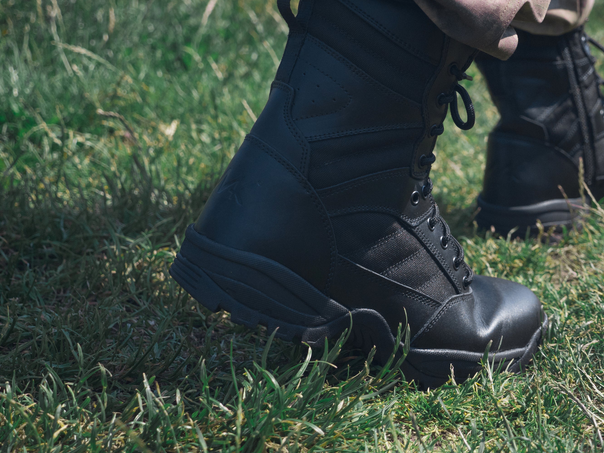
1. longest dimension the boot toe cap @ [486, 319]
10.8 centimetres.
2. Looking at this picture, how long is the rubber outsole @ [317, 312]?
26.8 centimetres.
3. What's the distance to the black shoelace @ [431, 159] from the camera position?
68.8 centimetres.
